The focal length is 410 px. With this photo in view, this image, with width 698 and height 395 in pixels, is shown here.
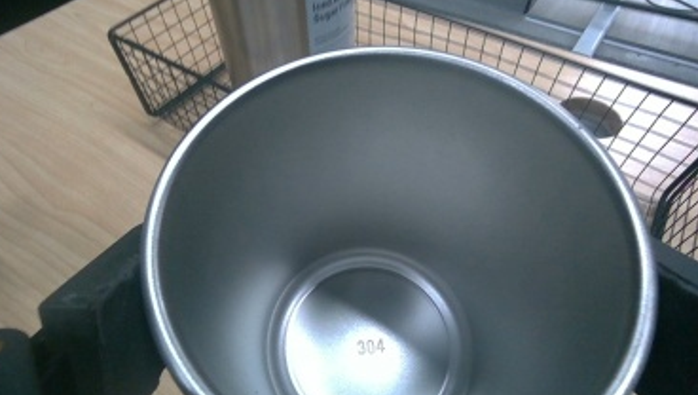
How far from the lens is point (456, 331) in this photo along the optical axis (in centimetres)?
10.7

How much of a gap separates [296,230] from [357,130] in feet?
0.096

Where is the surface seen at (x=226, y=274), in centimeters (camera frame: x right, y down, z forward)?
(-2.6, 1.6, 8.8)

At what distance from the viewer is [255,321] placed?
0.316ft

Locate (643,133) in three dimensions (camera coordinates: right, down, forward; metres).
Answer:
(0.232, -0.050, 0.327)

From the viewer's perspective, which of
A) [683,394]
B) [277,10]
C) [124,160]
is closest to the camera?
[683,394]

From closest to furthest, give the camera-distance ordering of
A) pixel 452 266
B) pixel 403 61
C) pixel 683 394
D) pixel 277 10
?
1. pixel 683 394
2. pixel 403 61
3. pixel 452 266
4. pixel 277 10

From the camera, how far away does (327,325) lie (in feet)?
0.361

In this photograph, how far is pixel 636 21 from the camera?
1599 millimetres

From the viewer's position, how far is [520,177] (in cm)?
8.8

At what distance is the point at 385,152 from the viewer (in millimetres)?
98

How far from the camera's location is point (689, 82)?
138.1cm

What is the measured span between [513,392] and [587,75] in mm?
375

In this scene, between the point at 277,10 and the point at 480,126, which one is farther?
the point at 277,10

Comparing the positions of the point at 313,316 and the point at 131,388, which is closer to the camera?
the point at 131,388

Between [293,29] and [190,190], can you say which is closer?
[190,190]

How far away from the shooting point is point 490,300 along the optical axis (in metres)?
0.098

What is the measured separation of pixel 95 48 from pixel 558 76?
45.1 cm

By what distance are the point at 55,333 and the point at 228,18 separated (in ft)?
0.686

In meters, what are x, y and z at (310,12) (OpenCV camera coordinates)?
(-0.021, -0.099, 0.221)

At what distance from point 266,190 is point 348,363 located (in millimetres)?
48

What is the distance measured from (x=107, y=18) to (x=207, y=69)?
0.168 metres

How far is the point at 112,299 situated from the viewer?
0.059 metres
